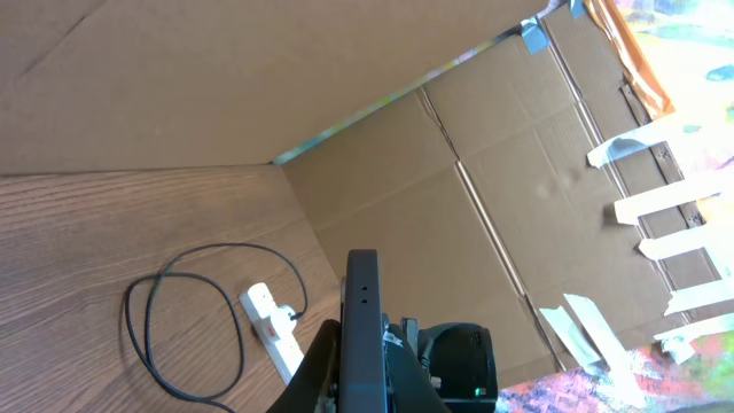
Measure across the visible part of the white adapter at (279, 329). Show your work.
Real size ≈ 6.9 cm
Endpoints: (261, 340), (295, 321)
Apparent size = √((295 − 261)² + (340 − 321)²) = 39 px
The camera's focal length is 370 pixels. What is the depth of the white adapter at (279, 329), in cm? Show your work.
Distance = focal length × real size ÷ apparent size = 370 × 6.9 ÷ 39 = 65.5 cm
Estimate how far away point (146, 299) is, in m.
0.507
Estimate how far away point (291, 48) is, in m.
0.484
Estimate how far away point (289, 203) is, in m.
1.014
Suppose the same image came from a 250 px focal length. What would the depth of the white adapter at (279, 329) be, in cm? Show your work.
Distance = focal length × real size ÷ apparent size = 250 × 6.9 ÷ 39 = 44.2 cm
